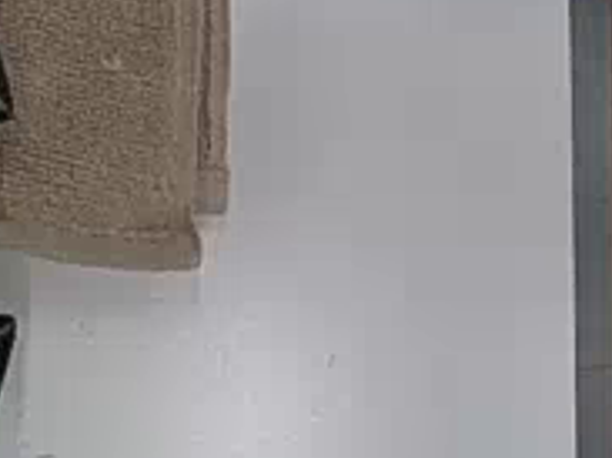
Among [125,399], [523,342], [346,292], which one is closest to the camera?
[125,399]

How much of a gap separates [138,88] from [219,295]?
0.248 feet

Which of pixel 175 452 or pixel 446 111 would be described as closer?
pixel 175 452

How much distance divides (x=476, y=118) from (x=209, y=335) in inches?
6.69

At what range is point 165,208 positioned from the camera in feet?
0.720

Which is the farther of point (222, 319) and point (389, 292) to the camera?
point (389, 292)

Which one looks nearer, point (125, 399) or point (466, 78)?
point (125, 399)

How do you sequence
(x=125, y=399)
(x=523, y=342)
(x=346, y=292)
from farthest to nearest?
(x=523, y=342) > (x=346, y=292) > (x=125, y=399)

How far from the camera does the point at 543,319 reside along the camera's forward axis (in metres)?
0.365

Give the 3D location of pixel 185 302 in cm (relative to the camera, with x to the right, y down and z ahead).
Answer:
(-4.0, 2.4, 23.9)

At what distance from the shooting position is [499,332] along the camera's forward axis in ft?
1.124

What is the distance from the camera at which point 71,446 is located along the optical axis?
0.213 meters

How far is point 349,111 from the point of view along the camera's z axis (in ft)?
0.948

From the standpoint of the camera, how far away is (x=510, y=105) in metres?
0.355

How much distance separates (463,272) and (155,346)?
0.504 ft

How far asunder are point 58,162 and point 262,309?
0.301 feet

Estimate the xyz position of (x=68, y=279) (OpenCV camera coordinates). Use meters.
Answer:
(-0.071, 0.015, 0.215)

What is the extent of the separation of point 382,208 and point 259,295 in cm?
7.0

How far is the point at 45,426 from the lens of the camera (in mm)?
208

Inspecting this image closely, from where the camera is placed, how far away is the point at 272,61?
266mm

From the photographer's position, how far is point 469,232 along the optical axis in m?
0.332

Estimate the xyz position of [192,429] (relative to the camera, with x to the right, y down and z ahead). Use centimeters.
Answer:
(-3.8, 6.6, 23.8)

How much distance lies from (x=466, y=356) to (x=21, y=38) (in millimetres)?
227
